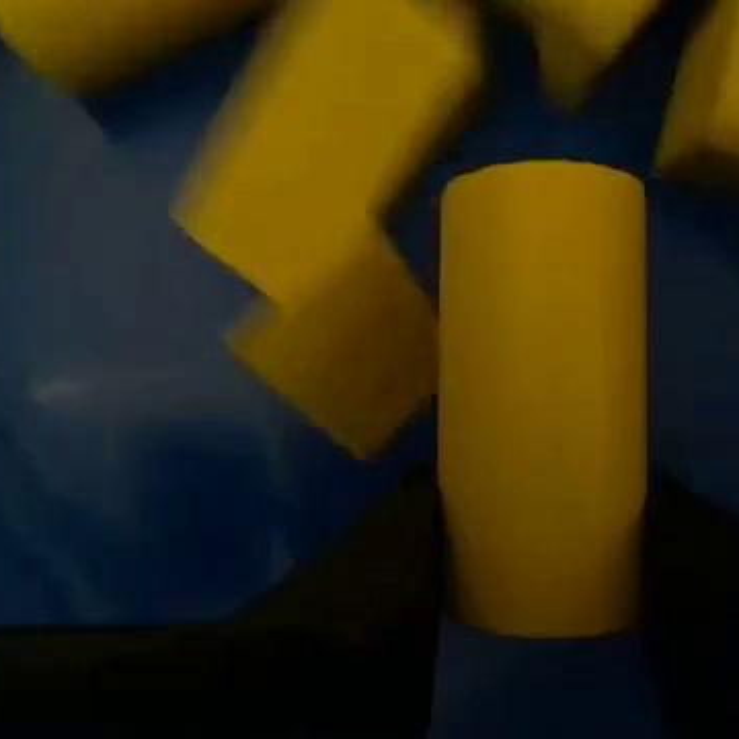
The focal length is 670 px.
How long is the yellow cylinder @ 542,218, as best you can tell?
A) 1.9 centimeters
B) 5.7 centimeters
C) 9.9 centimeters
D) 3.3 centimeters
B

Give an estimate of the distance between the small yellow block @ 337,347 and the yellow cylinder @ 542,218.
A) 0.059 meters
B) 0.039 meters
A

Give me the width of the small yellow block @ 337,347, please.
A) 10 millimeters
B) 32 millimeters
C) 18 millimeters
B

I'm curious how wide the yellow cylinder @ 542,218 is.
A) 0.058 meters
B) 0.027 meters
B

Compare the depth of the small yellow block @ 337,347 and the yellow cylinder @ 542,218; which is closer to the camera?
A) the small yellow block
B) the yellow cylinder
B

